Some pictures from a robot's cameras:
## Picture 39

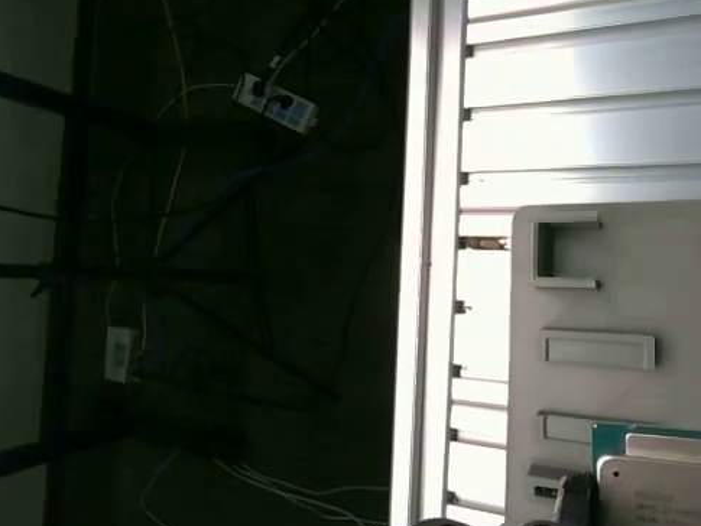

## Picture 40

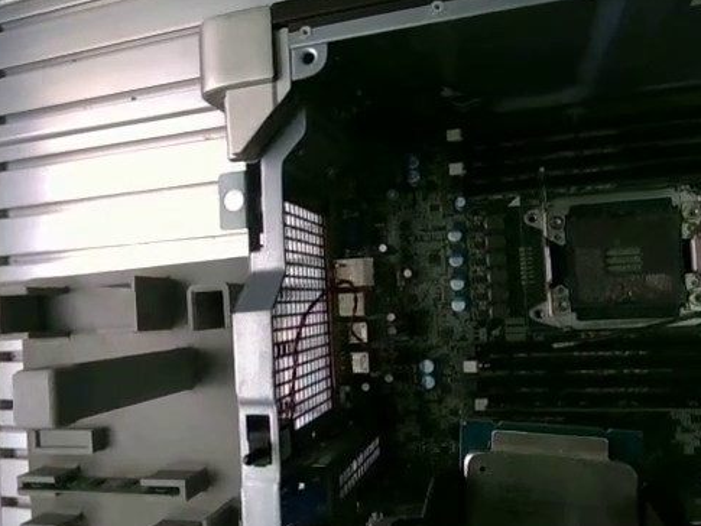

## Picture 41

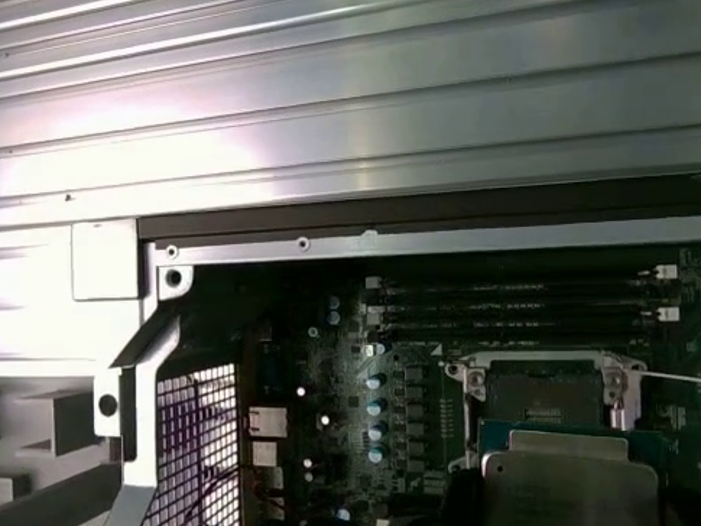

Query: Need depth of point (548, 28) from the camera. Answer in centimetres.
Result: 30 centimeters
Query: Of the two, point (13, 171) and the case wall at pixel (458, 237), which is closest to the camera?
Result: the case wall at pixel (458, 237)
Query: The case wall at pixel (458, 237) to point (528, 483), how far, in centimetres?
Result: 7 centimeters
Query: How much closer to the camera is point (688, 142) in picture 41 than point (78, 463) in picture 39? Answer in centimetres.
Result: 115 centimeters
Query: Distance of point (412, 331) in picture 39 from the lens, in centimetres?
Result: 31 centimeters
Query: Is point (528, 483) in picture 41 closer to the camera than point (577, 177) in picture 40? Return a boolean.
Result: true
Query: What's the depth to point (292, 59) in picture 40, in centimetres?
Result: 20 centimeters
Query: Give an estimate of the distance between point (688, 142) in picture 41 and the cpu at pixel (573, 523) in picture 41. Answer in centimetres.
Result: 21 centimeters
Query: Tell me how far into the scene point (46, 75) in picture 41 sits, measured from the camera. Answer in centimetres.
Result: 39 centimeters
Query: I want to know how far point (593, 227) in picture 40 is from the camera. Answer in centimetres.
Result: 29 centimeters
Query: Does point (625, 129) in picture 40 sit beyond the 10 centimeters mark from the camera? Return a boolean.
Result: true
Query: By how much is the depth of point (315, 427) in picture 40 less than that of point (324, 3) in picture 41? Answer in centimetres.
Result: 8 centimeters
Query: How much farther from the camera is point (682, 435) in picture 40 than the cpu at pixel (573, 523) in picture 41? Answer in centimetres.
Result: 12 centimeters
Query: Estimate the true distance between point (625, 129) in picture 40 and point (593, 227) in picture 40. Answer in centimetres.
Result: 5 centimeters
